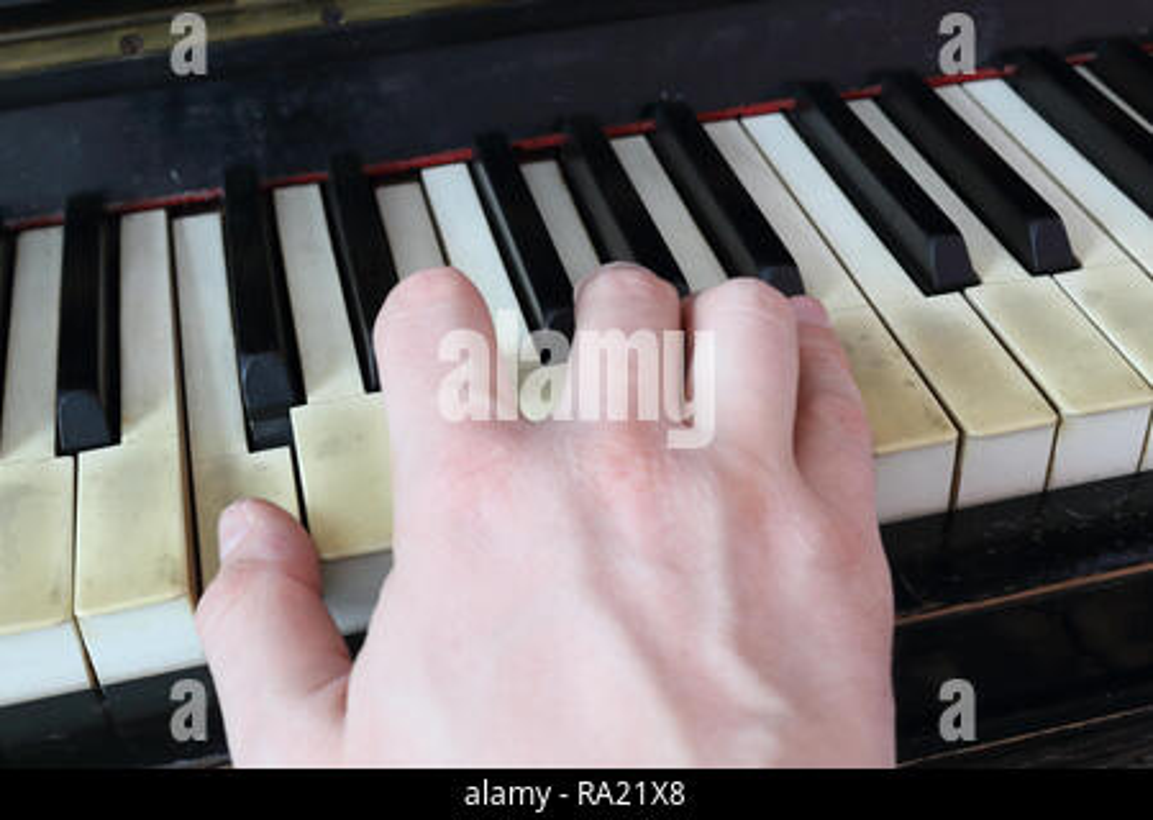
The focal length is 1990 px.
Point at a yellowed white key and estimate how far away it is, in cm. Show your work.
Location: (142, 488)
Edges: (131, 677), (152, 211)
Apparent size = sqrt((152 - 131)^2 + (677 - 211)^2) = 466 px
True size: about 12.4 cm
Depth = focal length * true size / apparent size = 1990 * 12.4 / 466 = 53.0 cm
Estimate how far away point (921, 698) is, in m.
0.578
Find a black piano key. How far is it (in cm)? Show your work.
Location: (260, 313)
Edges: (242, 170), (275, 444)
Apparent size = sqrt((275 - 242)^2 + (444 - 170)^2) = 276 px
True size: about 8.2 cm
Depth = focal length * true size / apparent size = 1990 * 8.2 / 276 = 59.1 cm
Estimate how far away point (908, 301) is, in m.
0.599
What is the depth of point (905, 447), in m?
0.541
